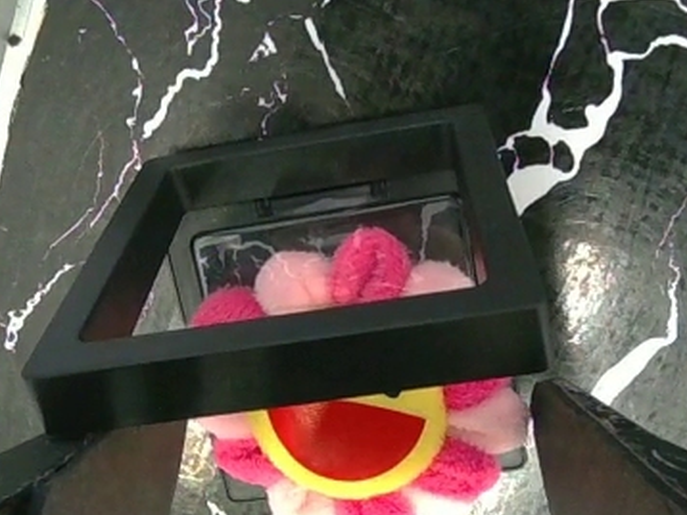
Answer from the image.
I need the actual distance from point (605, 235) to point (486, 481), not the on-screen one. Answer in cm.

5.8

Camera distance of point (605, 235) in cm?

15.8

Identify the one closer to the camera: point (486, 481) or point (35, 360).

point (35, 360)

